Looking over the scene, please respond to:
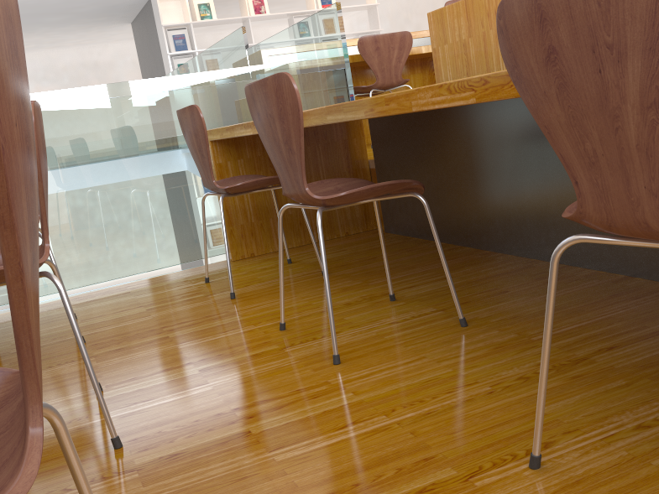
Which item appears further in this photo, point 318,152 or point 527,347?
point 318,152

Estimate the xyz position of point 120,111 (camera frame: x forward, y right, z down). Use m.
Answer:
(3.23, -0.89, -0.58)

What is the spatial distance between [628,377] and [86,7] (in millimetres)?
9111

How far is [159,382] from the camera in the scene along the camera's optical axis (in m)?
1.86

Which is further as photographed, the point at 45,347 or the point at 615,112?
the point at 45,347

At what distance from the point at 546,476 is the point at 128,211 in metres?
2.54

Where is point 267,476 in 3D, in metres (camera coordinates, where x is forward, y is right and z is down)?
(1.26, -0.11, 0.39)

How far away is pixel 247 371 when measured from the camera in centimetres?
183

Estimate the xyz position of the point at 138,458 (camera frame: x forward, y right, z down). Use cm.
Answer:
(142, -36, 40)

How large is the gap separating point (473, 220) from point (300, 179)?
117 centimetres

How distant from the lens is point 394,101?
166 cm

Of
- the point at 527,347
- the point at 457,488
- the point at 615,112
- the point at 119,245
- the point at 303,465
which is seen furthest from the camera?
the point at 119,245

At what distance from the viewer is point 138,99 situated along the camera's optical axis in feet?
10.7

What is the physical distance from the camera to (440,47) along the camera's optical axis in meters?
3.22

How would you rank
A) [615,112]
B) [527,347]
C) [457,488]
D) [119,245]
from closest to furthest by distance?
[615,112], [457,488], [527,347], [119,245]

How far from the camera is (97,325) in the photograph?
2.61m

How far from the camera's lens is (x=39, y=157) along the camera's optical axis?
55.5 inches

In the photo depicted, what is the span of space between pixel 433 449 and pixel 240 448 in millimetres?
371

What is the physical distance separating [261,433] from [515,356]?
583mm

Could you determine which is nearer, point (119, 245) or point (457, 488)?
point (457, 488)

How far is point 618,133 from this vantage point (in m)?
0.86

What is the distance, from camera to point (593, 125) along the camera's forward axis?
2.91ft

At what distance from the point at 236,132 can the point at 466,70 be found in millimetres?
983
